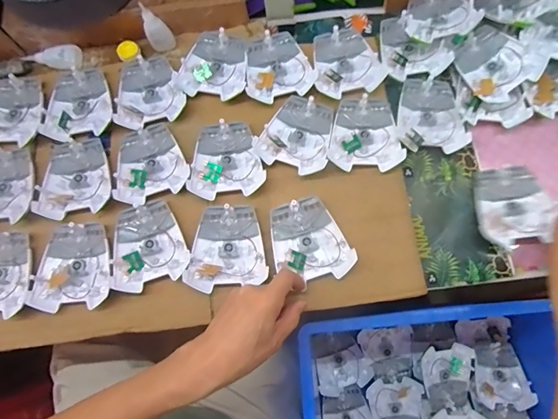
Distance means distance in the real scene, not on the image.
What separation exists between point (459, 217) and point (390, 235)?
0.098 meters

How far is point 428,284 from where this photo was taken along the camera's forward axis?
47.4 centimetres

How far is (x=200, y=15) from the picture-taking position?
1.885ft

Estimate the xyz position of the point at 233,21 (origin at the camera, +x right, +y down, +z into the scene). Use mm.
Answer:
(-68, -289, 595)

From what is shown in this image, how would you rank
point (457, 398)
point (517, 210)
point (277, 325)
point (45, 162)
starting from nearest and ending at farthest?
point (277, 325)
point (517, 210)
point (45, 162)
point (457, 398)

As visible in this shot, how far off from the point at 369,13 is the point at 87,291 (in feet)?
1.864

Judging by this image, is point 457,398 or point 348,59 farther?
point 457,398

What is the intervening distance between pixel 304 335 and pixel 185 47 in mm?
460

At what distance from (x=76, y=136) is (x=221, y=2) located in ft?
0.924

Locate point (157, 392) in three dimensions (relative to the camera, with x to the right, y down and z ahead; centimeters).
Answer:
(-11.4, 17.2, 36.9)

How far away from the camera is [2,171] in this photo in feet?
1.800

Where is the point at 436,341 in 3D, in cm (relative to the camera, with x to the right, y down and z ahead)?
(29.2, 24.4, 69.1)

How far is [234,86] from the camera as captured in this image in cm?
55.1

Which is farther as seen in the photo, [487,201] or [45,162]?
[45,162]

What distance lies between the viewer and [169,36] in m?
0.583

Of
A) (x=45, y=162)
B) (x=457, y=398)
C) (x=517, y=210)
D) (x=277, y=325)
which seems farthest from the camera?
(x=457, y=398)

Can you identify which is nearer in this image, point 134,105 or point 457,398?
point 134,105

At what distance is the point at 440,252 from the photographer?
48.3 cm

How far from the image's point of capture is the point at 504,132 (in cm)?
52.4

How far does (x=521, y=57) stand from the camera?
504mm

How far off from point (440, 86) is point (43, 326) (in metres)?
0.618

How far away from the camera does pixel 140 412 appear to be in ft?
1.212

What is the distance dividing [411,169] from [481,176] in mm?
92
